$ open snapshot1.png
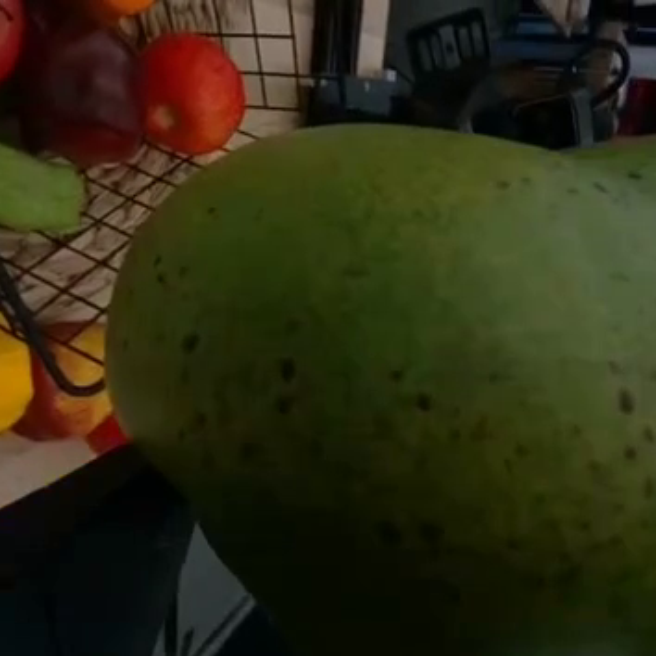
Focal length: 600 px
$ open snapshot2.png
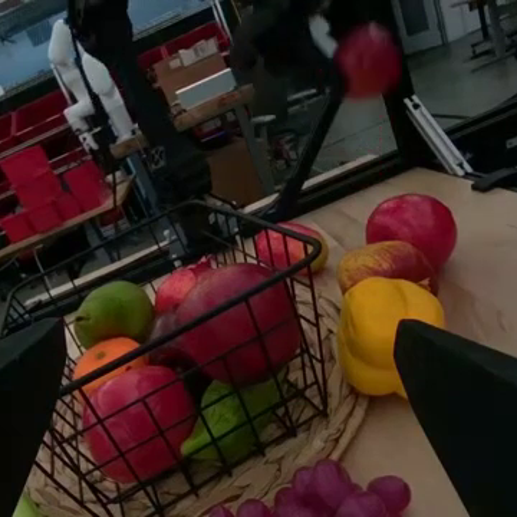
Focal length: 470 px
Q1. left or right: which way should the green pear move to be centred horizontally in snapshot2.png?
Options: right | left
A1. right

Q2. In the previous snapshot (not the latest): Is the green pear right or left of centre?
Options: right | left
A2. right

